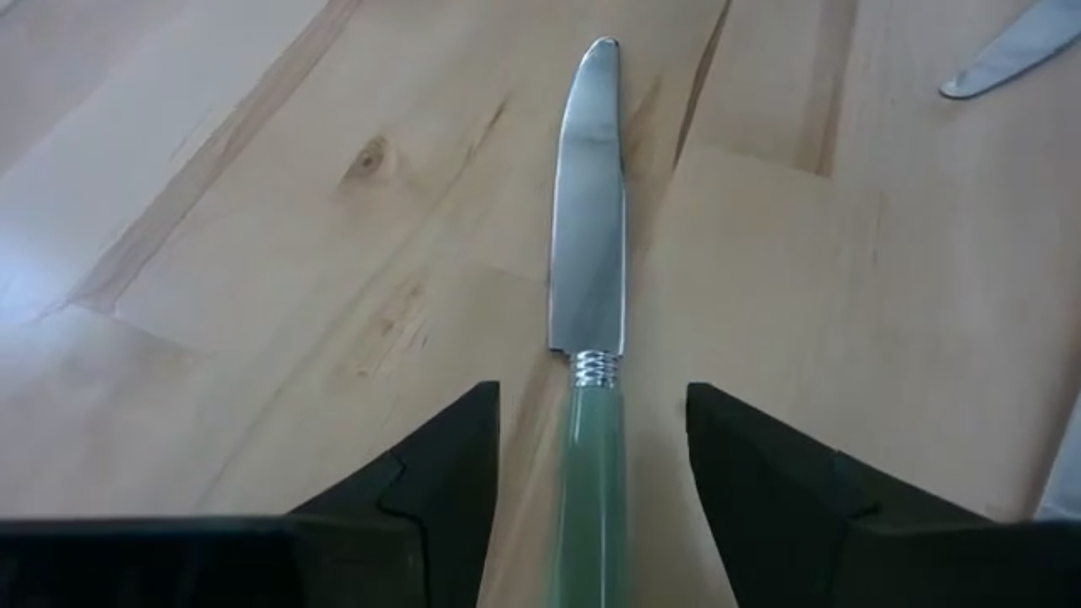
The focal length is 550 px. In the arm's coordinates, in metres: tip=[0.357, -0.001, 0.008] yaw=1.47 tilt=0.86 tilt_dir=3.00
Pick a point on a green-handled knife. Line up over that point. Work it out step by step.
Green-handled knife: pixel (592, 321)
Going straight down, the gripper lands at: (588, 424)
Gap right in the image ≈ 0.002 m
Gap up in the image ≈ 0.026 m
Image right, in the arm's axes = (cos(yaw), sin(yaw)) = (cos(1.47), sin(1.47)) = (0.101, 0.995)
Image up, in the arm's axes = (-sin(yaw), cos(yaw)) = (-0.995, 0.101)
Move = gap right * image right + gap up * image up = 0.002 * (0.101, 0.995) + 0.026 * (-0.995, 0.101) = (-0.026, 0.005) m
Target = tip + move = (0.357, -0.001) + (-0.026, 0.005) = (0.331, 0.004) m
Length of the move = sqrt((-0.026)^2 + 0.005^2) = 0.026 m
Already lined up (within 0.02 m)? 0.026 >= 0.02, so no
